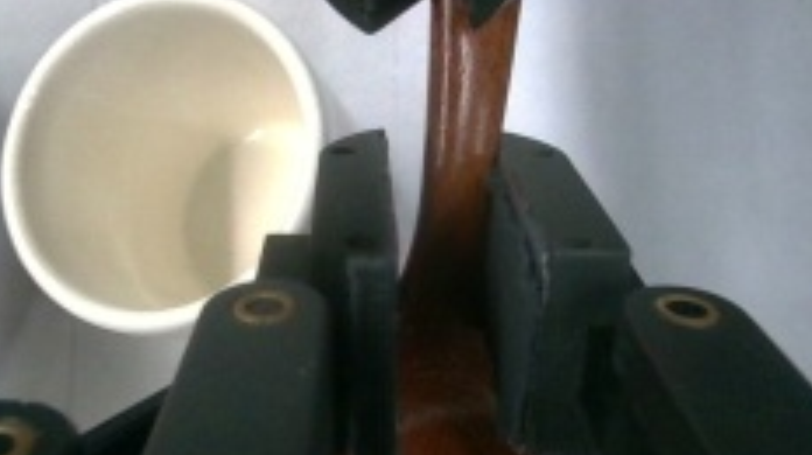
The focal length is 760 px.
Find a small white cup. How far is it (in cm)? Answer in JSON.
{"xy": [166, 134], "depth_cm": 18.0}
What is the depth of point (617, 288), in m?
0.081
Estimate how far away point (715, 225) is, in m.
0.179
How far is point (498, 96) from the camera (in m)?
0.093
